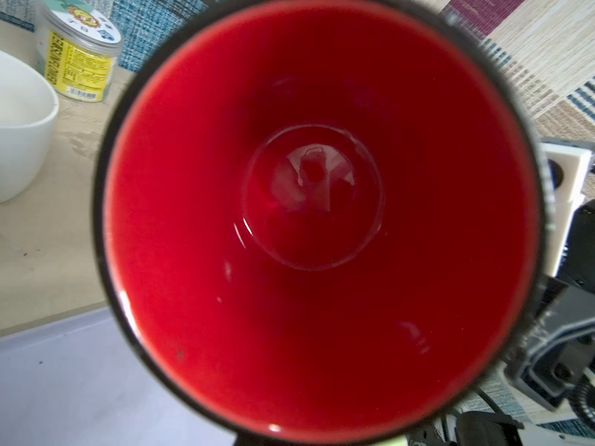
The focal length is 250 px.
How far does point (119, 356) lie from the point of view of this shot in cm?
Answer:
About 22.0 centimetres from the camera.
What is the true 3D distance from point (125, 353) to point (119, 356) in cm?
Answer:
About 0.5 centimetres apart.
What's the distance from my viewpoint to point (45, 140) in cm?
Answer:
20.6 centimetres or so.
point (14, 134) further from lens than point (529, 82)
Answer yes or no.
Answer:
no
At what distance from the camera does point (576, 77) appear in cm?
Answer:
The depth is 48.2 centimetres.
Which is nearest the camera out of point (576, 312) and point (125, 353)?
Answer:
Looks like point (576, 312).
